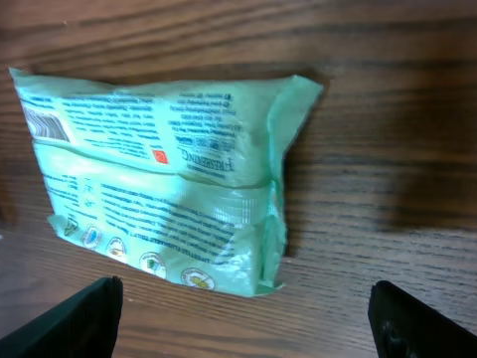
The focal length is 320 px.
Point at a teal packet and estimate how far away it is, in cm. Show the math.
Location: (161, 153)
Endpoints: (161, 277), (165, 83)
Apparent size = sqrt((165 - 161)^2 + (277 - 83)^2) = 194 px
True size: about 6.9 cm
Distance from the camera = focal length * true size / apparent size = 320 * 6.9 / 194 = 11.4 cm
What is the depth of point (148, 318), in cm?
18.9
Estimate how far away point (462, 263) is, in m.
0.103
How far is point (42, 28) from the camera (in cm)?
13.3
